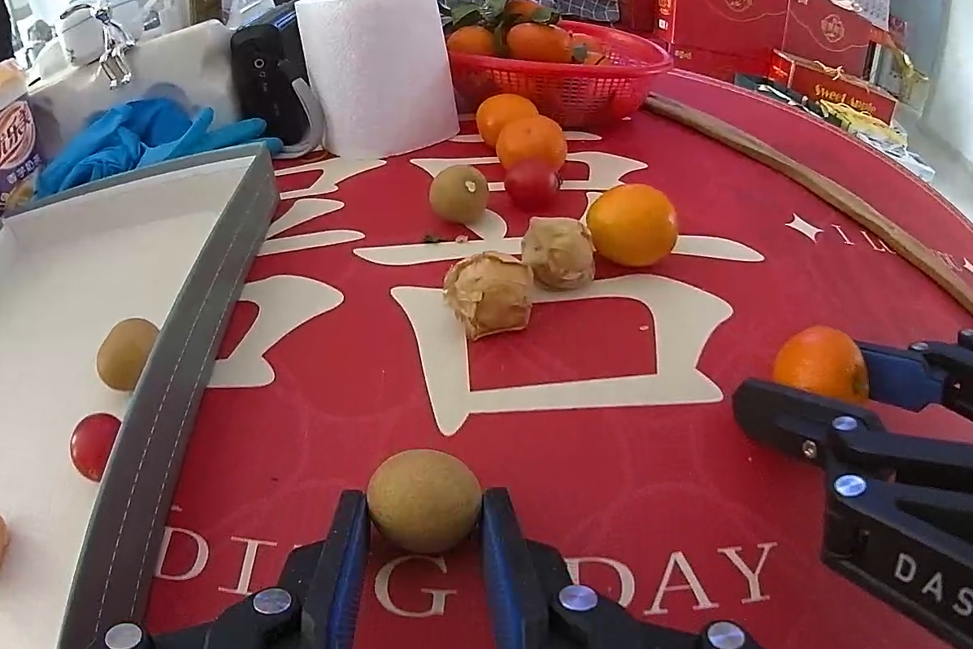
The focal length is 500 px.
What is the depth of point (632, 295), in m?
0.178
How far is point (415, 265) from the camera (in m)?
0.199
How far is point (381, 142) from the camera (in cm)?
26.1
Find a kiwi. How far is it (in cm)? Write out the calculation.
Pixel: (424, 498)
Endpoints: (411, 553), (434, 449)
Apparent span = √((434 - 411)² + (553 - 449)²) = 107 px
Real span ≈ 2.5 cm
Distance from the camera = focal length × real span / apparent span = 500 × 2.5 / 107 = 11.7 cm
